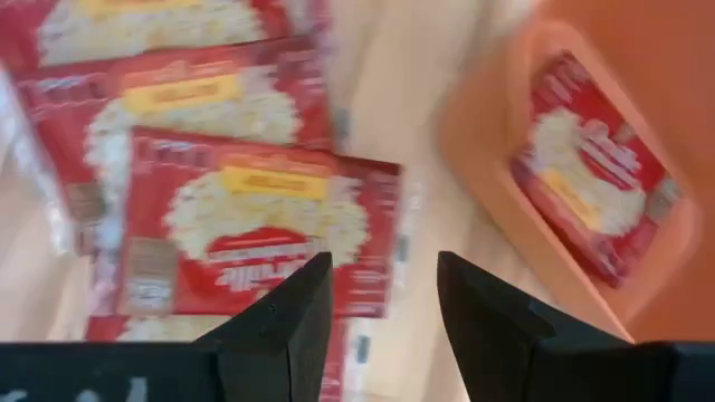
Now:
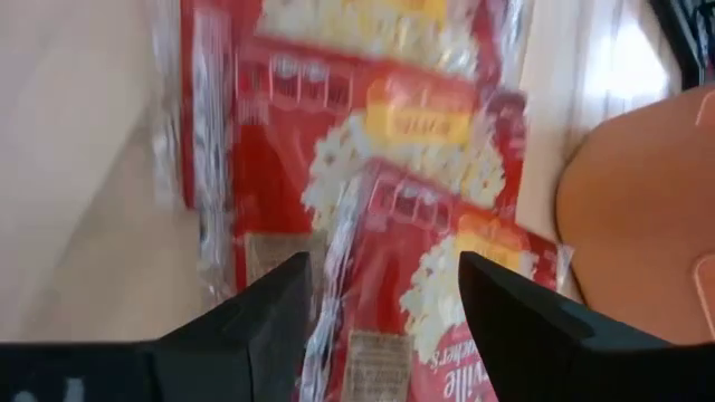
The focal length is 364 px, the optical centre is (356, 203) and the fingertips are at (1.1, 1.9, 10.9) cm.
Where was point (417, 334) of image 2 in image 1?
[181, 240]
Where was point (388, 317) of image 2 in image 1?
[155, 229]
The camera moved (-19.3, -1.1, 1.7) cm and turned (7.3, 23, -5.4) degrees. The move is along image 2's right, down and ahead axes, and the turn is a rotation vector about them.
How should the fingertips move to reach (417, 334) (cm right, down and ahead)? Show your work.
Match in image 1: (181, 240)
Lens distortion: small
Corrected for the turn = (181, 240) rotated by (-7.3, -23, 5.4) degrees = (-73, 279)
Parallax in x = -73 - 417 = -490 px
Pixels from centre = -73 - 356 = -429 px
Depth = (focal length * move right - pixels from centre * move ahead) / parallax = (364 * (-19.3) - (-429) * 1.7) / (-490) = (-7025.2 - (-729.3)) / (-490) = -6295.9 / (-490) = 12.8 cm
Right of the camera = (x - centre x) * depth / focal length = (417 - 356) * 12.8 / 364 = 2.1 cm
Down from the camera = (y - centre y) * depth / focal length = (334 - 203) * 12.8 / 364 = 4.6 cm
Offset = (right, down, depth) - fingertips = (2.1, 4.6, 12.8) - (1.1, 1.9, 10.9) = (1.0, 2.7, 1.9) cm
Would closing now pinch that exact spot? no
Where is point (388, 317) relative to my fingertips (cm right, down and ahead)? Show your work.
Match in image 1: (155, 229)
Lens distortion: small
Corrected for the turn = (155, 229) rotated by (-7.3, -23, 5.4) degrees = (-121, 262)
Parallax in x = -121 - 388 = -509 px
Pixels from centre = -121 - 356 = -477 px
Depth = (focal length * move right - pixels from centre * move ahead) / parallax = (364 * (-19.3) - (-477) * 1.7) / (-509) = (-7025.2 - (-810.9)) / (-509) = -6214.3 / (-509) = 12.2 cm
Right of the camera = (x - centre x) * depth / focal length = (388 - 356) * 12.2 / 364 = 1.1 cm
Down from the camera = (y - centre y) * depth / focal length = (317 - 203) * 12.2 / 364 = 3.8 cm
Offset = (right, down, depth) - fingertips = (1.1, 3.8, 12.2) - (1.1, 1.9, 10.9) = (0.0, 1.9, 1.3) cm
Would closing now pinch that exact spot? no
